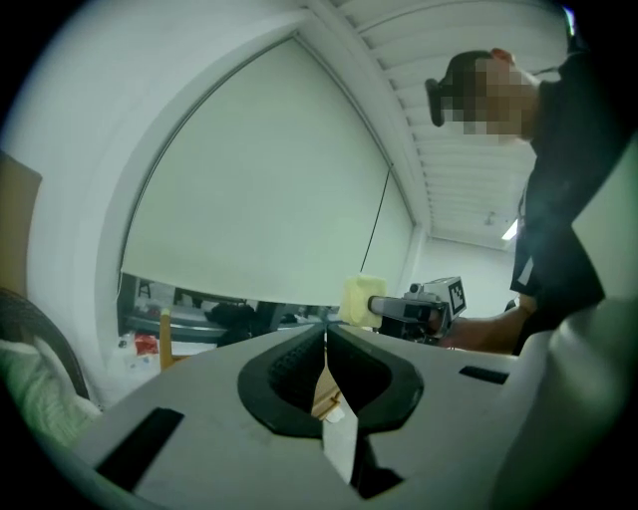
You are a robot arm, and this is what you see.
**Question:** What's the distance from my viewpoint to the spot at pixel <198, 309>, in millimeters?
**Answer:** About 964 mm from the camera.

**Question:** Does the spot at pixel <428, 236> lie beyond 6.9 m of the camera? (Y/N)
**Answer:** N

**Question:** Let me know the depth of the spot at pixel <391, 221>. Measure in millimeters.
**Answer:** Estimated at 1957 mm.

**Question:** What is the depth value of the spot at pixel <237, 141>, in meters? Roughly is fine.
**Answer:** Roughly 0.57 m.

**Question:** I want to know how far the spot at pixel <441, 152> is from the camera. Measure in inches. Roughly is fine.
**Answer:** I'd estimate 57 in.

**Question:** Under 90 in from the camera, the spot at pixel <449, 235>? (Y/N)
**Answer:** N

